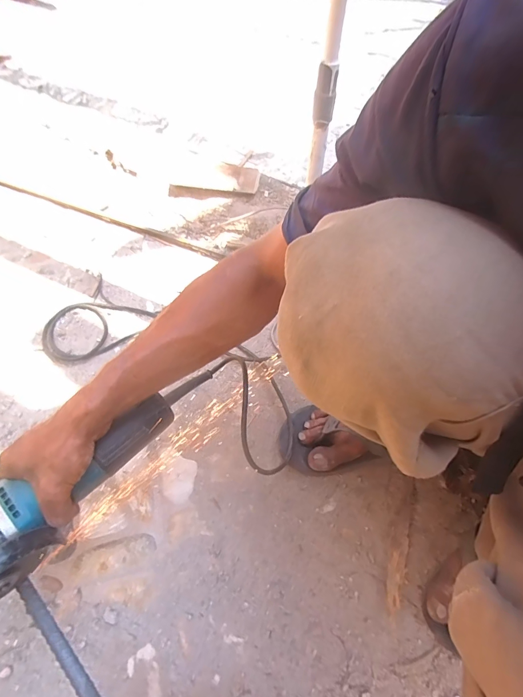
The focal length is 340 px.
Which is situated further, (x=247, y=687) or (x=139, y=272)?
(x=139, y=272)

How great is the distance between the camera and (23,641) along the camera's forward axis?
409 mm

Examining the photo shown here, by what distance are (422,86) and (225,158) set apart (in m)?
0.735

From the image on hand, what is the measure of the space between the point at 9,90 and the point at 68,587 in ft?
3.850

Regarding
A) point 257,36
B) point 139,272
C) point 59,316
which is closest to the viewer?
point 59,316

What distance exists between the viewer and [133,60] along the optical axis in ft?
3.956

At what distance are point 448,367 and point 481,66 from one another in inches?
4.37

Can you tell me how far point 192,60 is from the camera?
1.198m

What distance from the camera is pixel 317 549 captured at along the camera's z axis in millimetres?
465

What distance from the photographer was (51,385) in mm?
578

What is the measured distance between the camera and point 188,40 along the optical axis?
1.219 m

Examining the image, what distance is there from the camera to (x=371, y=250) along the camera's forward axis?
14.9cm

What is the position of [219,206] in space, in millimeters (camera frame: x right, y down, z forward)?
(-92, -311, 755)

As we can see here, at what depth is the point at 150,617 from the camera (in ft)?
1.395

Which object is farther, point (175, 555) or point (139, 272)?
point (139, 272)

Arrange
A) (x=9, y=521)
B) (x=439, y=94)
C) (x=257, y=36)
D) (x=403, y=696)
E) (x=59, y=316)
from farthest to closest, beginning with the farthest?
(x=257, y=36)
(x=59, y=316)
(x=403, y=696)
(x=9, y=521)
(x=439, y=94)

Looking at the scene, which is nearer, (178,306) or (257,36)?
(178,306)

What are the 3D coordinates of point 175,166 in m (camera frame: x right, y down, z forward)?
(-0.198, -0.419, 0.795)

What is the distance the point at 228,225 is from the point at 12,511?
611mm

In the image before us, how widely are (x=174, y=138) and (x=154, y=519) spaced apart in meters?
0.822

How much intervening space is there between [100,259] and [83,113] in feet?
1.468

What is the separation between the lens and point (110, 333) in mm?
633

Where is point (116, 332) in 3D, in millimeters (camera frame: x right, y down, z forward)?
(-266, -29, 633)
